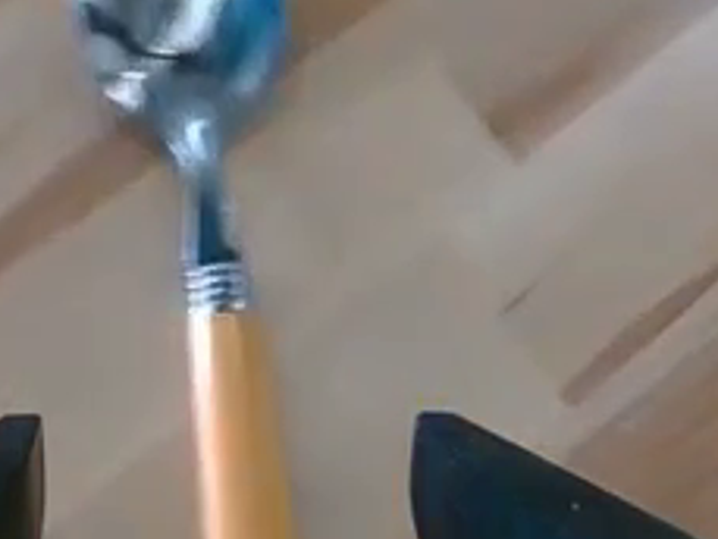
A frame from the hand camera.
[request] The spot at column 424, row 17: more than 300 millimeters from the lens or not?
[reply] No
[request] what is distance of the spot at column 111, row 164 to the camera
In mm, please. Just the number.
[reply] 195
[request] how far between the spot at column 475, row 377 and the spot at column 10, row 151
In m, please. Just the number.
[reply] 0.103
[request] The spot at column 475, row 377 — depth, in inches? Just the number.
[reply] 8.5
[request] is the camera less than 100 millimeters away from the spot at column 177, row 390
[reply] No
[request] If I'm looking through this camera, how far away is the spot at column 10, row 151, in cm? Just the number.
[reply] 18.9
